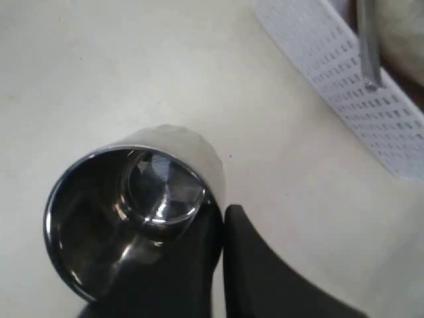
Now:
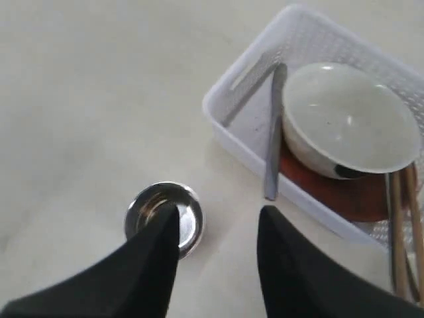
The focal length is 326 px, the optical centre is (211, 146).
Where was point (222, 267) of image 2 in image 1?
[230, 182]
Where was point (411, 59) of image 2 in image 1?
out of view
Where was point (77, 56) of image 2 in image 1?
out of view
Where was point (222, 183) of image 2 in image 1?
[252, 73]
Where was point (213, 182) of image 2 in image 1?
[240, 69]
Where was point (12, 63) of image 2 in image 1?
out of view
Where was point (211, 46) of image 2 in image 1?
out of view
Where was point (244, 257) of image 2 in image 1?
[261, 174]
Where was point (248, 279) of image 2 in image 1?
[261, 202]
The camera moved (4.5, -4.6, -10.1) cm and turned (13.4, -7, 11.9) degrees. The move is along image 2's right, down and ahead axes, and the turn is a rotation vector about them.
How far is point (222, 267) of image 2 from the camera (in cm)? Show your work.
In image 1: (230, 182)
Lens distortion: small
Corrected for the turn = (230, 182) rotated by (-13.4, 7, -11.9) degrees = (288, 254)
Parallax in x = 288 - 222 = 66 px
Pixels from centre = 288 - 211 = 77 px
Depth = (focal length * move right - pixels from centre * move ahead) / parallax = (326 * 4.5 - 77 * (-10.1)) / 66 = (1467 - (-777.7)) / 66 = 2244.7 / 66 = 34.0 cm
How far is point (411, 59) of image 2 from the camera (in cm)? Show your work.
In image 1: out of view, so can't triangulate
Estimated depth ≈ 39.9 cm
